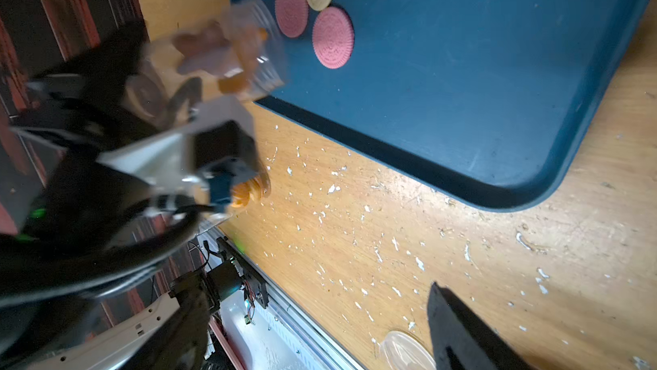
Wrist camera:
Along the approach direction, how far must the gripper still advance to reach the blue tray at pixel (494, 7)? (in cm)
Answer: 9 centimetres
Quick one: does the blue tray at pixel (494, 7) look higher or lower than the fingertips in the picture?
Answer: higher
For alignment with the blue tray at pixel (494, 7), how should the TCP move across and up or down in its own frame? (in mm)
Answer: right 90 millimetres, up 87 millimetres
